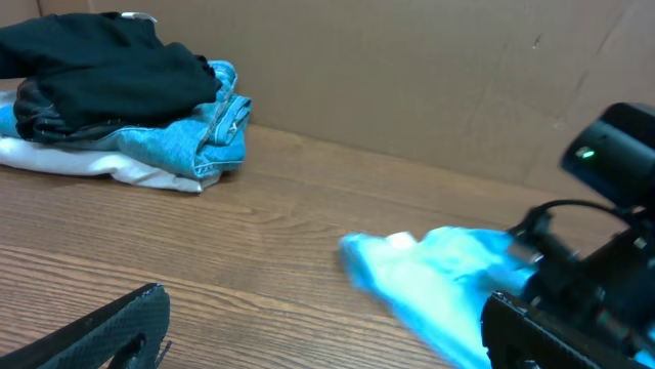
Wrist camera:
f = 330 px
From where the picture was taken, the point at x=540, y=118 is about 566 mm away.
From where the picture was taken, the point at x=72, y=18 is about 390 mm away.
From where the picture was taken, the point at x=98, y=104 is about 335 mm away.
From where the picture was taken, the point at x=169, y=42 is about 553 mm away.
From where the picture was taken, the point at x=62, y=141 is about 342 mm away.
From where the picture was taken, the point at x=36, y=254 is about 280 mm away.
